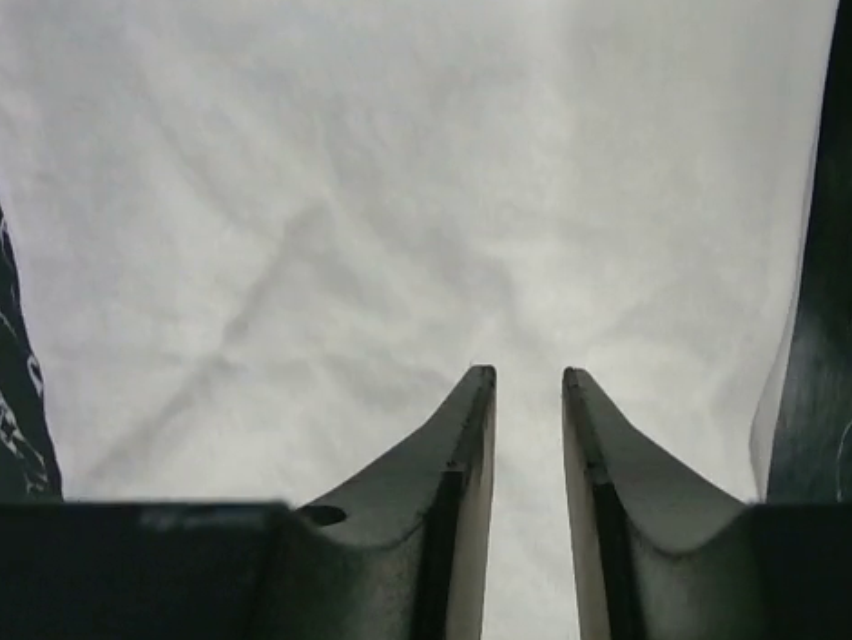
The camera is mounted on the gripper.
how much do we shift the wrist sideways to center the fingers on the white towel located at (343,135) left by 3 inches
Along the gripper's pointing direction, would the white towel located at (343,135) lie beyond a 7.3 inches advance? no
